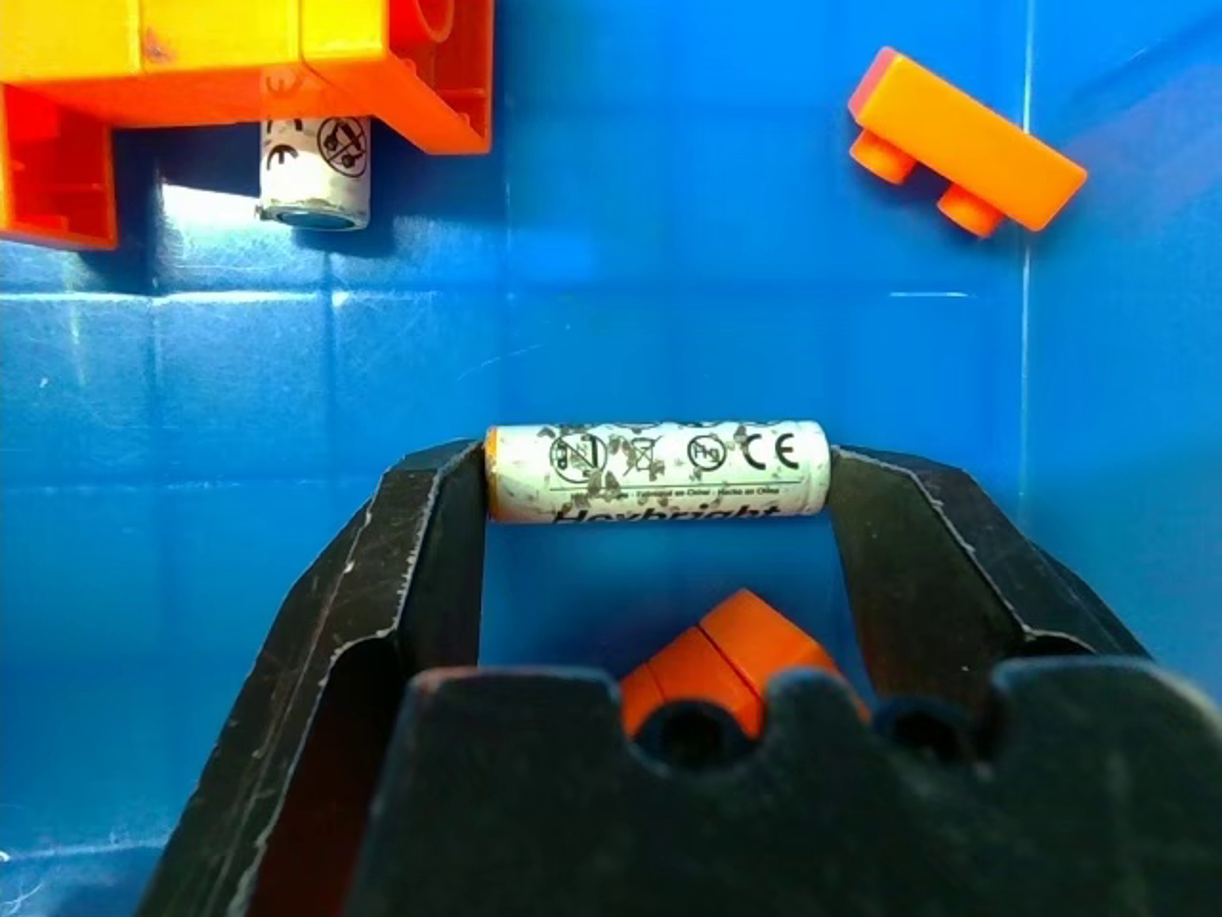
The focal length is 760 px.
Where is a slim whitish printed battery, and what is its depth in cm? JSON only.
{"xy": [655, 472], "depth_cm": 10.4}
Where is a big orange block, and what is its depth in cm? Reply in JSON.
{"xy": [249, 58], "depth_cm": 7.8}
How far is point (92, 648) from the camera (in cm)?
11.2
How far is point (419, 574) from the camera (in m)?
0.071
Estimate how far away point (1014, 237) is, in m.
0.122
